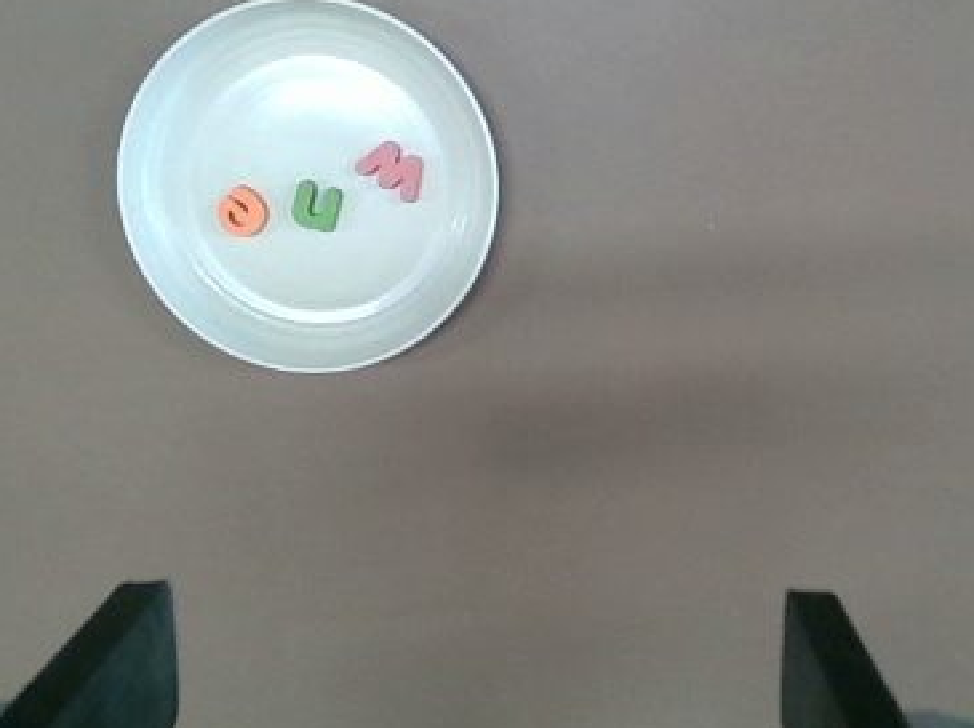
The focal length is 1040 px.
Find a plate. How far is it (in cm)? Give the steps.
Pixel: (310, 185)
Edge pixels: (118, 184), (497, 184)
Span in the image = 497 − 118 = 379 px
True span ≈ 19.8 cm
Depth = focal length × true span / span in the image = 1040 × 19.8 / 379 = 54.3 cm
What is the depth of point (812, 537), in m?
0.58
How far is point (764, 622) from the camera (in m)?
0.59
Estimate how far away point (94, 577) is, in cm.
59.3
